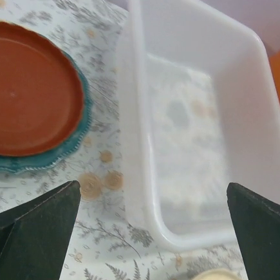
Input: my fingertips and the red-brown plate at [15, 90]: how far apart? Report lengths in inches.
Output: 10.5 inches
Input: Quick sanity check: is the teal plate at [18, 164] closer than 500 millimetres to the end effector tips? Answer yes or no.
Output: yes
